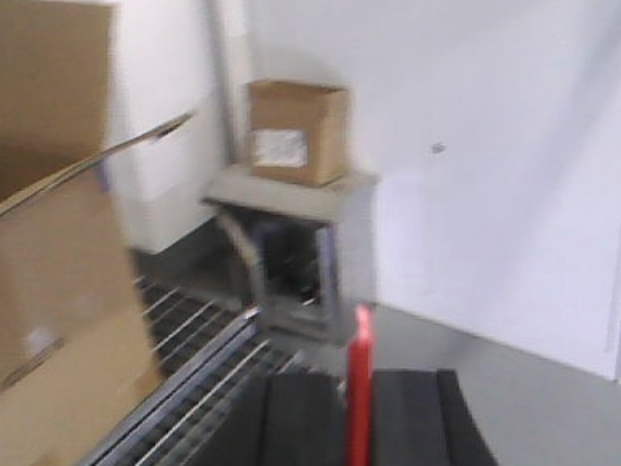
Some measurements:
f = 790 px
In this photo, of the spot at pixel x=444, y=332 and the spot at pixel x=47, y=44, the more distant one is the spot at pixel x=444, y=332.
When the spot at pixel x=541, y=261 and the spot at pixel x=151, y=361 are compared by distance to the camera, the closer is the spot at pixel x=151, y=361.
The depth of the spot at pixel x=594, y=377 is 1.60 m.
The spot at pixel x=548, y=176 sits 1.47 m from the camera.
Looking through the camera, the spot at pixel x=176, y=327 is about 1.54 m away.
